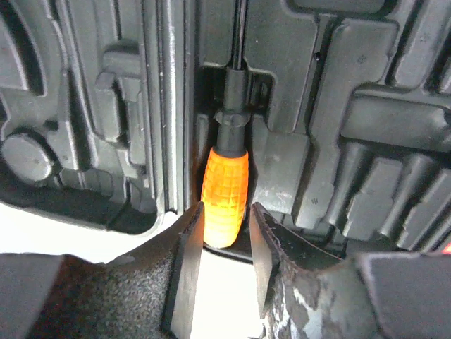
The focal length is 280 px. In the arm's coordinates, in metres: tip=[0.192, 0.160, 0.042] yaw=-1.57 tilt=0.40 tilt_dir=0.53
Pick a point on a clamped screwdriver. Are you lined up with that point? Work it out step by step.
Clamped screwdriver: pixel (226, 178)
Where the gripper would land: (227, 205)
Offset right in the picture ~ -0.001 m
Offset up in the picture ~ 0.016 m
Picture right, in the arm's axes = (cos(yaw), sin(yaw)) = (cos(-1.57), sin(-1.57)) = (0.001, -1.000)
Picture up, in the arm's axes = (-sin(yaw), cos(yaw)) = (1.000, 0.001)
Move = offset right * picture right + offset up * picture up = -0.001 * (0.001, -1.000) + 0.016 * (1.000, 0.001) = (0.016, 0.001) m
New position = tip + move = (0.192, 0.160) + (0.016, 0.001) = (0.208, 0.161) m
Length of the move = sqrt(0.016**2 + 0.001**2) = 0.016 m
Lined up (within 0.02 m)? 0.016 < 0.02, so yes
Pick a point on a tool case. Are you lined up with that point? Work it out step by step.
Tool case: pixel (111, 84)
Where the gripper would land: (227, 205)
Offset right in the picture ~ -0.062 m
Offset up in the picture ~ 0.060 m
Picture right, in the arm's axes = (cos(yaw), sin(yaw)) = (cos(-1.57), sin(-1.57)) = (0.001, -1.000)
Picture up, in the arm's axes = (-sin(yaw), cos(yaw)) = (1.000, 0.001)
Move = offset right * picture right + offset up * picture up = -0.062 * (0.001, -1.000) + 0.060 * (1.000, 0.001) = (0.060, 0.062) m
New position = tip + move = (0.192, 0.160) + (0.060, 0.062) = (0.252, 0.222) m
Length of the move = sqrt(0.060**2 + 0.062**2) = 0.086 m
Lined up (within 0.02 m)? 0.086 >= 0.02, so no
